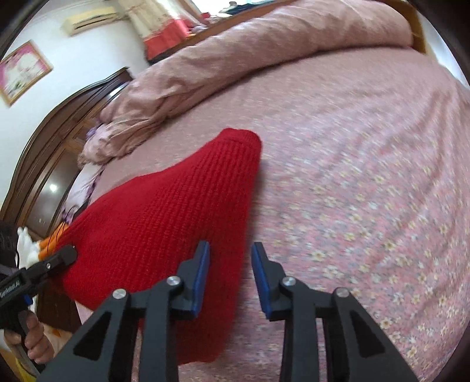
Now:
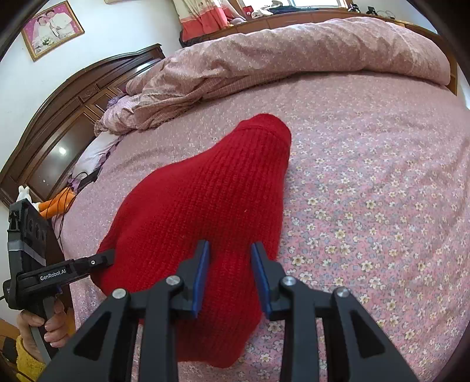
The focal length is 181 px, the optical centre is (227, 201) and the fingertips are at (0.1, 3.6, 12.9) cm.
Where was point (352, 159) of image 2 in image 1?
[298, 147]
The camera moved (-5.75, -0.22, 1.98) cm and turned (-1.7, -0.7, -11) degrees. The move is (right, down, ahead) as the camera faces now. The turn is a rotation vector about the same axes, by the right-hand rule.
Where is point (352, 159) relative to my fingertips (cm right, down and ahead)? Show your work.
In image 1: (298, 147)
Lens distortion: too large to triangulate
Estimated depth ≈ 19.1 cm
Right of the camera ≈ 16.4 cm
Down from the camera ≈ -5.4 cm
From the fingertips = (right, down, depth) − fingertips = (16.4, -5.4, 19.1) − (0.1, 3.6, 12.9) = (16.3, -9.0, 6.2) cm
Is that point where the fingertips would close? no
